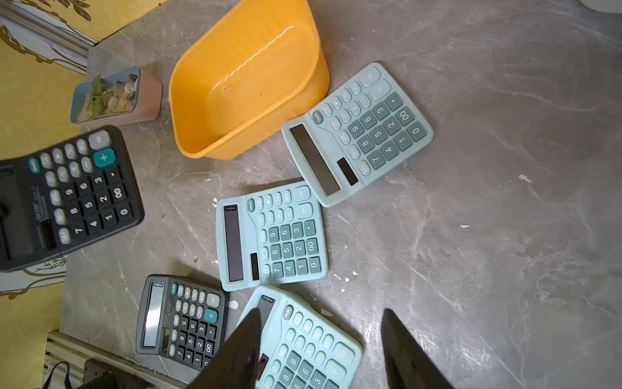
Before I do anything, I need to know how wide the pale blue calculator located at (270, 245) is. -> roughly 15.0 cm
